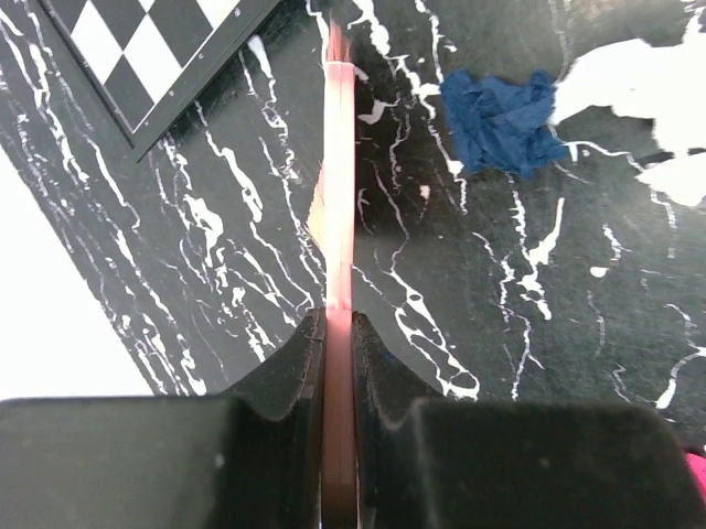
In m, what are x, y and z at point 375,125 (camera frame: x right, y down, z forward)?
(0.016, -0.074, 0.224)

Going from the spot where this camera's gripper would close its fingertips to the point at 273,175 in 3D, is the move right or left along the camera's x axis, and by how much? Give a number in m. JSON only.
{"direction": "left", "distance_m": 0.043}

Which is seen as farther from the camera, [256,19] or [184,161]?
[184,161]

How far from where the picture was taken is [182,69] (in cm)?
24.5

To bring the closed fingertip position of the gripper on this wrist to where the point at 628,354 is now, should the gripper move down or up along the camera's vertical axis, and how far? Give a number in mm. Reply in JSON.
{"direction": "down", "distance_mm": 24}

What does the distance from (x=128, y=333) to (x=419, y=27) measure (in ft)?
1.390

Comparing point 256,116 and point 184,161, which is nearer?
point 256,116

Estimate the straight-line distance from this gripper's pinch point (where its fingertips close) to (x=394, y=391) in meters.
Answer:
0.070

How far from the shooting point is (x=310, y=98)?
0.774 feet

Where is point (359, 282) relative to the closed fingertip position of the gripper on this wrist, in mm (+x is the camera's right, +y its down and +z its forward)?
(11, -9, 126)

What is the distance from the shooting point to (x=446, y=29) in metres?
0.188

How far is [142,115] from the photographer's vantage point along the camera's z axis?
27.8cm

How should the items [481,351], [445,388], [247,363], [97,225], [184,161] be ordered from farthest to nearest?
[97,225] → [247,363] → [184,161] → [445,388] → [481,351]

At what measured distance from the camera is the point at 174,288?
383 millimetres

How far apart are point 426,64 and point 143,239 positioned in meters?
0.285

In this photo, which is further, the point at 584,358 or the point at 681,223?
the point at 584,358

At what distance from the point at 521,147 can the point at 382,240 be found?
9.8 centimetres

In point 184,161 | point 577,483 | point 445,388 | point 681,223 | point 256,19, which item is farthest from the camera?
point 184,161

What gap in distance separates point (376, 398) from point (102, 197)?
386 mm

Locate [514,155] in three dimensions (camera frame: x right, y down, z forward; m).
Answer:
(0.071, -0.047, 0.180)

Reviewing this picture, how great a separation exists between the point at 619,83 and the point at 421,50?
83 mm

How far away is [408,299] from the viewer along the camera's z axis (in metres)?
0.261

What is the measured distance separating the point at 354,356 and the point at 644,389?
181 millimetres

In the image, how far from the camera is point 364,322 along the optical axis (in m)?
0.128

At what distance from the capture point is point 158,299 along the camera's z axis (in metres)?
0.405

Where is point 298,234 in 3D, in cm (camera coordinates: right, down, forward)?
(-3.0, -2.2, 28.3)

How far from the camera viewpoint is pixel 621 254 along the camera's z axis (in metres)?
0.192
